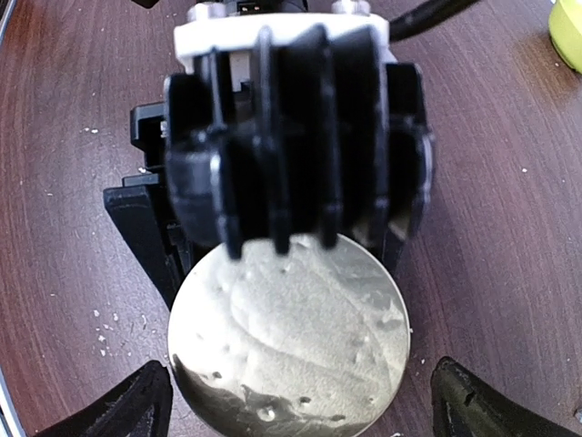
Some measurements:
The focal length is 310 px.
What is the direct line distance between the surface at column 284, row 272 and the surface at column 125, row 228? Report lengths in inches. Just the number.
2.4

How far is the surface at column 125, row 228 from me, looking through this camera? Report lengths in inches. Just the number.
4.0

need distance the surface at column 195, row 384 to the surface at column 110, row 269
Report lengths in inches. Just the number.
4.0

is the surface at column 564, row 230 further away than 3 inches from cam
yes

